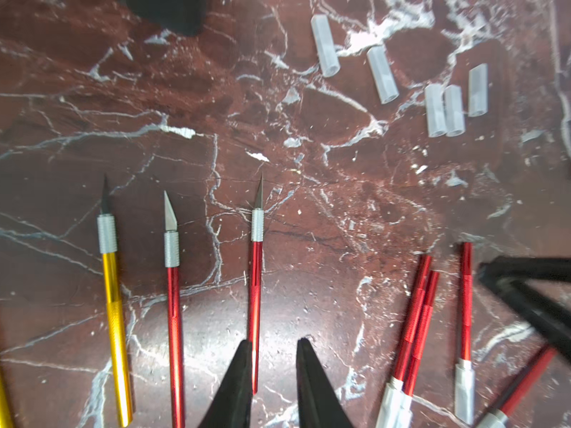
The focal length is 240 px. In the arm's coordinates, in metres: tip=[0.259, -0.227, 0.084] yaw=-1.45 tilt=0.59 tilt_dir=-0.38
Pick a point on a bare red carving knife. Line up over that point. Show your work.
Bare red carving knife: pixel (256, 289)
Spot straight below the gripper: (241, 296)
Offset right in the image ≈ 0.010 m
Offset up in the image ≈ 0.004 m
Image right, in the arm's axes = (cos(yaw), sin(yaw)) = (cos(-1.45), sin(-1.45)) = (0.121, -0.993)
Image up, in the arm's axes = (-sin(yaw), cos(yaw)) = (0.993, 0.121)
Move = offset right * image right + offset up * image up = 0.010 * (0.121, -0.993) + 0.004 * (0.993, 0.121) = (0.005, -0.009) m
Target = tip + move = (0.259, -0.227) + (0.005, -0.009) = (0.264, -0.236) m
Length of the move = sqrt(0.005^2 + (-0.009)^2) = 0.010 m
Lined up already (within 0.02 m)? 0.010 < 0.02, so yes
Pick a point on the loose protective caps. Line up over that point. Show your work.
Loose protective caps: pixel (454, 111)
Spot straight below the gripper: (241, 296)
Offset right in the image ≈ 0.183 m
Offset up in the image ≈ 0.137 m
Image right, in the arm's axes = (cos(yaw), sin(yaw)) = (cos(-1.45), sin(-1.45)) = (0.121, -0.993)
Image up, in the arm's axes = (-sin(yaw), cos(yaw)) = (0.993, 0.121)
Move = offset right * image right + offset up * image up = 0.183 * (0.121, -0.993) + 0.137 * (0.993, 0.121) = (0.158, -0.165) m
Target = tip + move = (0.259, -0.227) + (0.158, -0.165) = (0.417, -0.392) m
Length of the move = sqrt(0.158^2 + (-0.165)^2) = 0.228 m
Lined up already (within 0.02 m)? 0.228 >= 0.02, so no
